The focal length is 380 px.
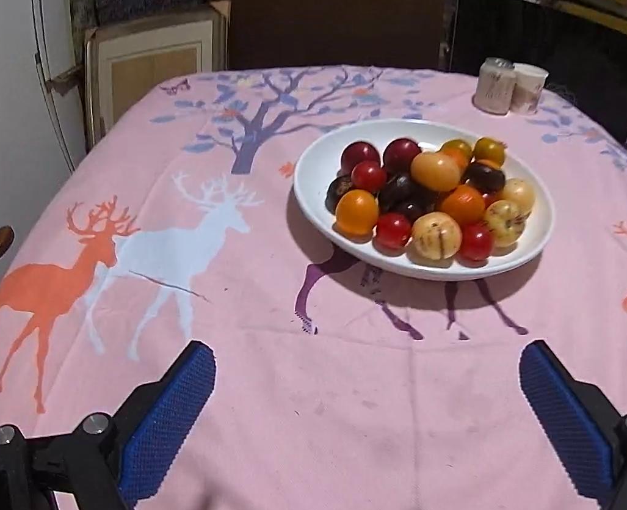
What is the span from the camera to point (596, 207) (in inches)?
14.00

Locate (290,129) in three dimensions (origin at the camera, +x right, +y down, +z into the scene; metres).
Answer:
(-0.033, -0.166, 0.483)

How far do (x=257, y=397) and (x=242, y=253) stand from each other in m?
0.132

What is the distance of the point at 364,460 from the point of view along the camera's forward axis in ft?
0.632

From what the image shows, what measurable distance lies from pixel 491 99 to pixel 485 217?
0.372m

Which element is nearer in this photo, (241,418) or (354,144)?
(241,418)

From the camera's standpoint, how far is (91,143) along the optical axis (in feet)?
4.650

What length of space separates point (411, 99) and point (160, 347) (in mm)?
539

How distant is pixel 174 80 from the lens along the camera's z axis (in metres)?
0.682

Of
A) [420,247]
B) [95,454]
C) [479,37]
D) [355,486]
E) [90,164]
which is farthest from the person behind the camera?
[479,37]

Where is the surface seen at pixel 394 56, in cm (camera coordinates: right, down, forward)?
(29.5, -76.9, 128.5)

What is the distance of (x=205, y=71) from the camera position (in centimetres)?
127.1

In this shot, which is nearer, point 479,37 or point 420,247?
point 420,247

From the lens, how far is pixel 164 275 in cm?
29.7

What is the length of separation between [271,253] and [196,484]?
7.68 inches

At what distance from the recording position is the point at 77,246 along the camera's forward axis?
1.038 feet

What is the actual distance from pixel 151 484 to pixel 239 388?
16.4 centimetres

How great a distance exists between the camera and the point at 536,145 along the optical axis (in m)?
0.478

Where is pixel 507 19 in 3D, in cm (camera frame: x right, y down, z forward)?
(69.7, -88.9, 106.8)

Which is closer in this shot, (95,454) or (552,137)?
(95,454)

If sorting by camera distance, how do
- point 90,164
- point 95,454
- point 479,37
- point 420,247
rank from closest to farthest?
1. point 95,454
2. point 420,247
3. point 90,164
4. point 479,37

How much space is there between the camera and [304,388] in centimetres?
23.0

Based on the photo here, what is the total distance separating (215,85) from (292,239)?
1.500 ft
